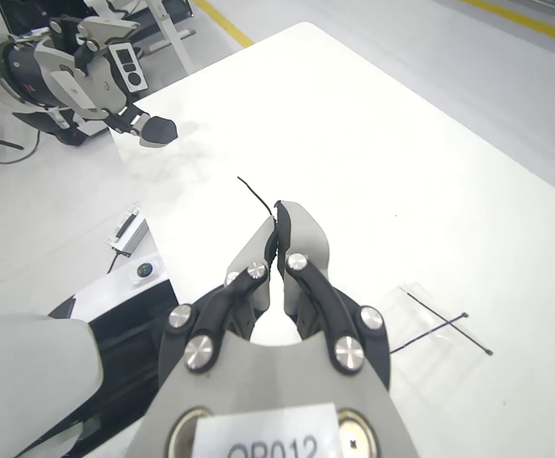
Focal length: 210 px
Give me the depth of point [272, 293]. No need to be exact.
From the viewpoint of this photo, point [272, 293] is 29 cm away.

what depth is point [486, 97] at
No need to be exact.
In this image, the depth of point [486, 97] is roughly 114 cm.

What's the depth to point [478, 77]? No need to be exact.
Looking through the camera, point [478, 77] is about 119 cm away.

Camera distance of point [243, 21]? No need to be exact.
Along the camera's viewing axis, point [243, 21] is 170 cm out.

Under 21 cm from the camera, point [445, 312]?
no

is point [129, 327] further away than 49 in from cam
no

